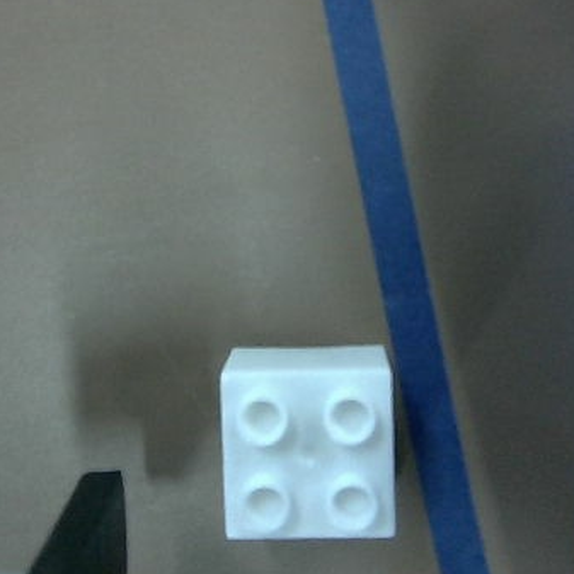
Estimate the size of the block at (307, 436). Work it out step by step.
Physical size ≈ 3.6 cm
Edges: (306, 348), (309, 537)
Size in the image = √((309 − 306)² + (537 − 348)²) = 189 px
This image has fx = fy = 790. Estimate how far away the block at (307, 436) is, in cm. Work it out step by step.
Depth = focal length × physical size / size in the image = 790 × 3.6 / 189 = 15.0 cm
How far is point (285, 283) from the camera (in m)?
0.167
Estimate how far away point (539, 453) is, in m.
0.167
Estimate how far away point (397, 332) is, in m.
0.167
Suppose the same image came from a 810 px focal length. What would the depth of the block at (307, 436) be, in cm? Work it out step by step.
Depth = focal length × physical size / size in the image = 810 × 3.6 / 189 = 15.4 cm
